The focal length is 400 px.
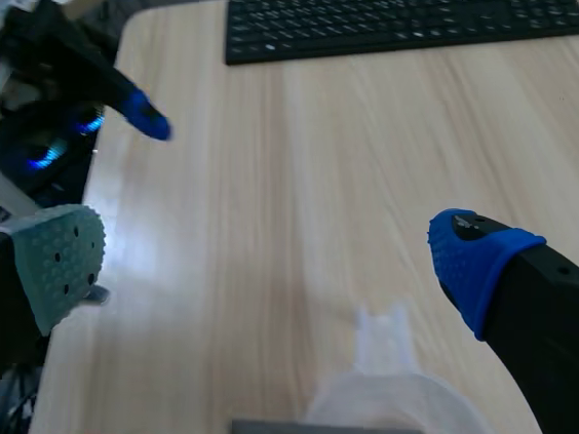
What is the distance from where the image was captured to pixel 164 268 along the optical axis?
1.110ft

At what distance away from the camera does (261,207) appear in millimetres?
360

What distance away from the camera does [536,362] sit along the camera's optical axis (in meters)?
0.08

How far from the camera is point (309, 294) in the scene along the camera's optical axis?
12.27 inches

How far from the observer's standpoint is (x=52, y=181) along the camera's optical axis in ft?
2.41

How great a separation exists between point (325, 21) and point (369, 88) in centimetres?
11.5

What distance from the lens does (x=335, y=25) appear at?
469 mm

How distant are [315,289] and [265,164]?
0.14 metres

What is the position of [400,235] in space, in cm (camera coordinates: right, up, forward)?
(9.2, -1.5, 33.0)

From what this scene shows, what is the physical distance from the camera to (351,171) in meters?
0.37

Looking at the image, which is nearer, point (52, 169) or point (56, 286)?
point (56, 286)

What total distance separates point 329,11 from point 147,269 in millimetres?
364

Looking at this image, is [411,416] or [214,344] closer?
[411,416]

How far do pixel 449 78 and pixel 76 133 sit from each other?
2.179ft

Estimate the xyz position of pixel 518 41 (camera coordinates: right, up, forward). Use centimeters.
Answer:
(25.9, 19.8, 43.8)

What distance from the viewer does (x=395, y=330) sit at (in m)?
0.29

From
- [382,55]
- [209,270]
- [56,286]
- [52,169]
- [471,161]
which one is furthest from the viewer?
[52,169]
